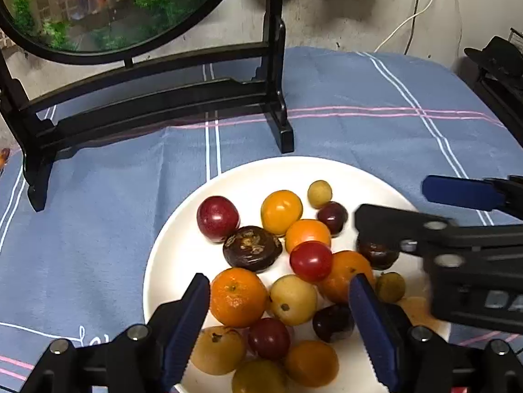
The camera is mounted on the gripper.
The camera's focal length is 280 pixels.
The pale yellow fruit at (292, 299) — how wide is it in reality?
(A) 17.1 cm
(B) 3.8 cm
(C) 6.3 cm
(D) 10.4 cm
(B) 3.8 cm
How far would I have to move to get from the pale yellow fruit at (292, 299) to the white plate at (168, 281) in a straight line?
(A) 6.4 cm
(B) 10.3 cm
(B) 10.3 cm
